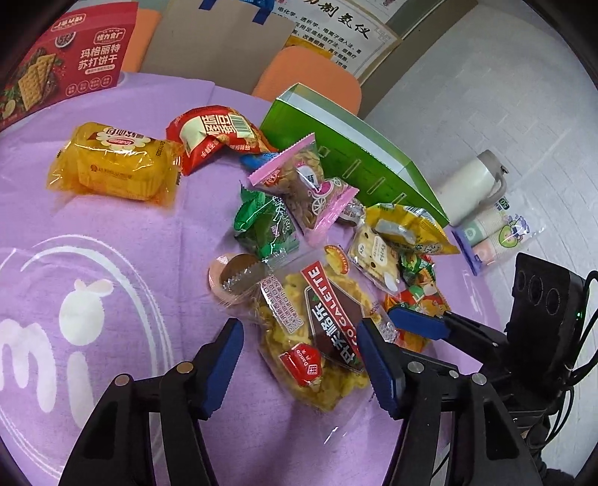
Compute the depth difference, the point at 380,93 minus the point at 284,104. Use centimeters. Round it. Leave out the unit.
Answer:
68
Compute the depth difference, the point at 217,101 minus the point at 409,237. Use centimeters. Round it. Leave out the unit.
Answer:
6
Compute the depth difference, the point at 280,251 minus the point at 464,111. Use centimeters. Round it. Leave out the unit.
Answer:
-40
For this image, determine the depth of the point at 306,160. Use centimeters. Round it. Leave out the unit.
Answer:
19
